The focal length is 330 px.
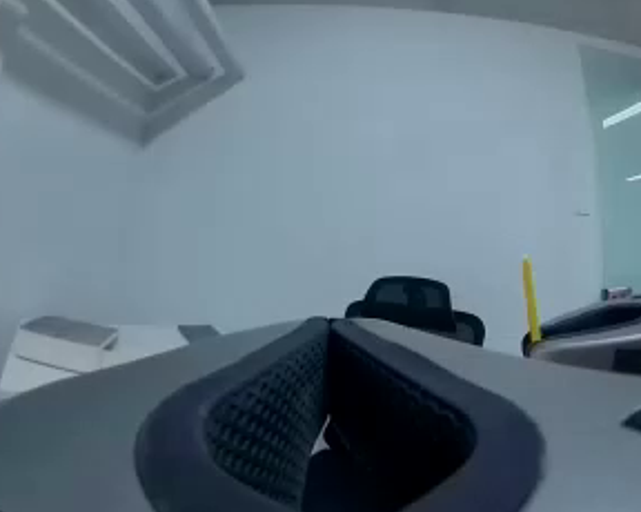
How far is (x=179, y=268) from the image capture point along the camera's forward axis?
5.300ft

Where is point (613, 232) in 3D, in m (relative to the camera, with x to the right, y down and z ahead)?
(1.517, -0.025, 1.448)

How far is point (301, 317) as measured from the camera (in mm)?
1567

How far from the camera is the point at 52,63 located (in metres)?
0.926

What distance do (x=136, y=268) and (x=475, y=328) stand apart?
1.543m

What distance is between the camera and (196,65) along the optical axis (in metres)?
1.464

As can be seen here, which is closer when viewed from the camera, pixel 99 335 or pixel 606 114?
pixel 99 335

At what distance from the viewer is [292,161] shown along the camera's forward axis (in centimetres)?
155.5

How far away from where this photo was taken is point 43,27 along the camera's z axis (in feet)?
2.702

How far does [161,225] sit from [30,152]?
2.394 ft

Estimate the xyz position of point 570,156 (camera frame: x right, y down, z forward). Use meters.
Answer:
(1.298, -0.435, 1.441)

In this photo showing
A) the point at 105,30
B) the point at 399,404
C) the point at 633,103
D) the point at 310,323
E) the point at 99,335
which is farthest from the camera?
the point at 633,103

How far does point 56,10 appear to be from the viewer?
838 mm

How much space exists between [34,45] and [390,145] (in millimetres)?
1557

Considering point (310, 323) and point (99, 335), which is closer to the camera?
point (310, 323)

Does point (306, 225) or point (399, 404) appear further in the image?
point (306, 225)

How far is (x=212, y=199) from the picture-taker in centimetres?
159.4

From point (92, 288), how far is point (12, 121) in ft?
2.763

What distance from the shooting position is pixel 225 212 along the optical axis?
62.57 inches

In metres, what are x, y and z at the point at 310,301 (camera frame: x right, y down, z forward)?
(-0.045, 0.207, 1.560)

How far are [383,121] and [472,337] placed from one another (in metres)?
1.033

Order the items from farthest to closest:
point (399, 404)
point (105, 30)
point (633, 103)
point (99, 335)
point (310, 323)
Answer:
1. point (633, 103)
2. point (105, 30)
3. point (99, 335)
4. point (310, 323)
5. point (399, 404)

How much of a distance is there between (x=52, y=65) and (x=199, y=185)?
2.812 ft
